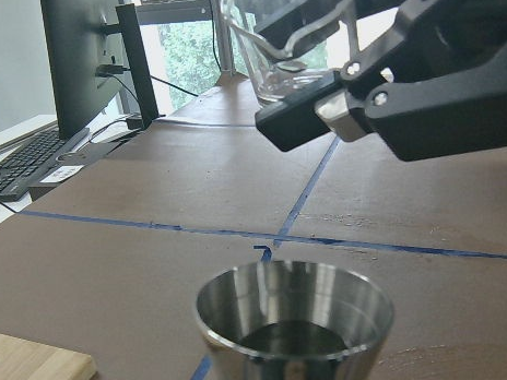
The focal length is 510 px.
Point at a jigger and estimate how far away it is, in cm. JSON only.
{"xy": [295, 331], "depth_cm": 16.9}
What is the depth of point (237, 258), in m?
0.561
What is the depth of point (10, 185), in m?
1.071
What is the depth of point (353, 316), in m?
0.158
